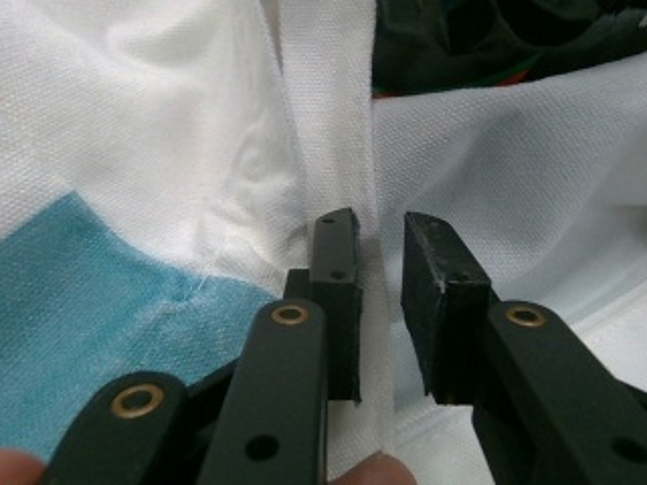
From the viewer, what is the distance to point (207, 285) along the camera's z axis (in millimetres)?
118

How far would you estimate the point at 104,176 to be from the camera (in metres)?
0.124

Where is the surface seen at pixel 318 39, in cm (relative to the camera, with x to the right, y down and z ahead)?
(-0.1, -4.5, 9.8)

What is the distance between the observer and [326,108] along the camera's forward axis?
9.9 centimetres

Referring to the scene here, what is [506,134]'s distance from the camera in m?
0.106

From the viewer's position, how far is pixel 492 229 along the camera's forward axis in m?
0.117

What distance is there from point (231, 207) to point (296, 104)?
3.5 centimetres

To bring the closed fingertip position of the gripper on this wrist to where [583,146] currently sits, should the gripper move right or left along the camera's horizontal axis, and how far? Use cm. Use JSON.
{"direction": "right", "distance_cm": 5.4}

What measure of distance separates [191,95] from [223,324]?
0.068 metres

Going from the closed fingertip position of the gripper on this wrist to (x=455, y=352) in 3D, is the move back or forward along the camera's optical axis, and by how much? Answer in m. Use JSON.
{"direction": "back", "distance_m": 0.038}

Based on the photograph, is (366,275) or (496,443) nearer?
(496,443)

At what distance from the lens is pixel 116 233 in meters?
0.125

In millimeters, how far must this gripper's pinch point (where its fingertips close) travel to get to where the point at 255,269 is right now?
30

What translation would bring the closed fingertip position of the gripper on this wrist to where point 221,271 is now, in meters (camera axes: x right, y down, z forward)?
(-0.040, 0.000, 0.006)

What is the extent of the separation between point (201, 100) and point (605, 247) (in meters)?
0.145

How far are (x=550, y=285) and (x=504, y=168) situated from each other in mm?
54

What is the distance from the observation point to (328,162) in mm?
100

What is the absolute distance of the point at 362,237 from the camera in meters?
0.100

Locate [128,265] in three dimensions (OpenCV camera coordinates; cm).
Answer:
(-5.4, 0.6, 12.3)

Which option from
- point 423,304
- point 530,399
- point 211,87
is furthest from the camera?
point 211,87

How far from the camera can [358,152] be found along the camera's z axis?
9.8 centimetres

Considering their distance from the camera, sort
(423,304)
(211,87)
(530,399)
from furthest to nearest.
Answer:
(211,87)
(423,304)
(530,399)

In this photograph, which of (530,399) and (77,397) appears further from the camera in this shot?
(77,397)

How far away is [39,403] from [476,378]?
10.1 cm

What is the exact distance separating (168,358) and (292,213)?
4.7 centimetres

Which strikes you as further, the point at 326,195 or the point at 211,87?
the point at 211,87

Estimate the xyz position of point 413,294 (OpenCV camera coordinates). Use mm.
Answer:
(18, 11, 89)
